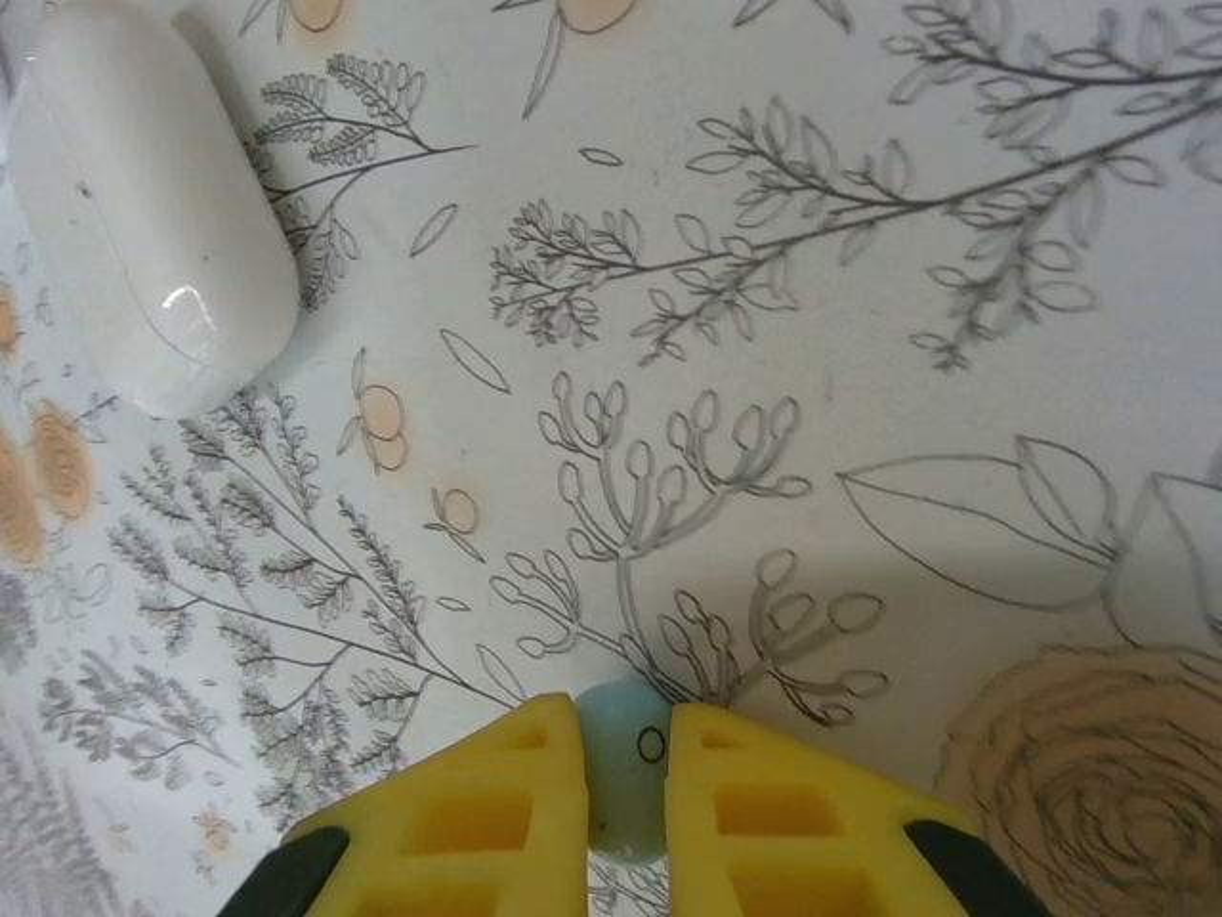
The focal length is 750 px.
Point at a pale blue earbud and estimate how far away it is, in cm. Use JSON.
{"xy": [617, 768], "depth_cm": 8.8}
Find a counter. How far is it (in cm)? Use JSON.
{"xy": [860, 287], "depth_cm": 7.4}
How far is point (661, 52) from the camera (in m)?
0.080
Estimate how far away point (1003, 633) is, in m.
0.074
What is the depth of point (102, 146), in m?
0.104
